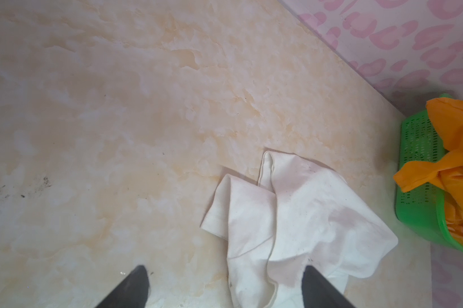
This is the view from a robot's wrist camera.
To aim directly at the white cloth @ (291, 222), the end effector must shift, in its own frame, down.
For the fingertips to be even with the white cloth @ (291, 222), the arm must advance 156 millimeters.
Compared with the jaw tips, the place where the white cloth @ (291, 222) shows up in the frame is higher.
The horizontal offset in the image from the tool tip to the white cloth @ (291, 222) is 102 millimeters right.
